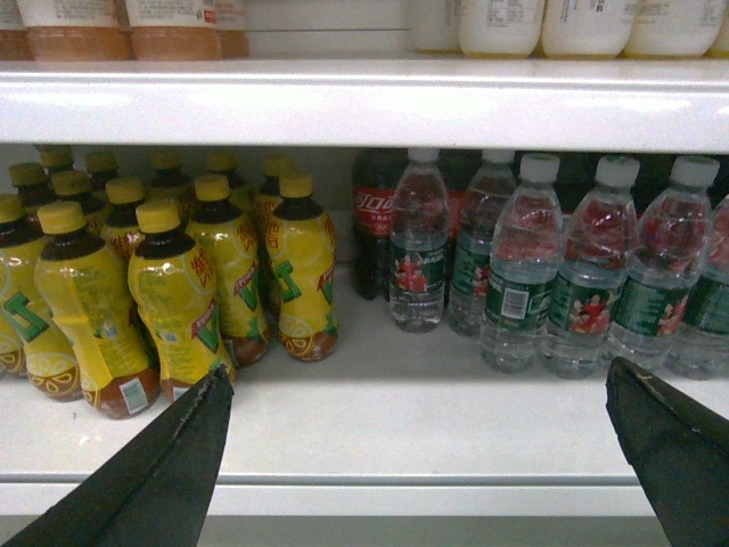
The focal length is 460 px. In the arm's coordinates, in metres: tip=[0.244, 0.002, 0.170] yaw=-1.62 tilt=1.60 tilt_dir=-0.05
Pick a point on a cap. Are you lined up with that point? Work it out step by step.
Cap: pixel (62, 217)
Going straight down, the gripper lands: below the picture
Gap right in the picture ~ -0.244 m
Gap up in the picture ~ 0.251 m
Picture right, in the arm's axes = (cos(yaw), sin(yaw)) = (cos(-1.62), sin(-1.62)) = (-0.049, -0.999)
Picture up, in the arm's axes = (-sin(yaw), cos(yaw)) = (0.999, -0.049)
Move = gap right * picture right + gap up * picture up = -0.244 * (-0.049, -0.999) + 0.251 * (0.999, -0.049) = (0.263, 0.231) m
Goal = tip + move = (0.244, 0.002) + (0.263, 0.231) = (0.507, 0.233) m
Distance to move = sqrt(0.263**2 + 0.231**2) = 0.350 m
Lined up (within 0.02 m)? 0.350 >= 0.02, so no
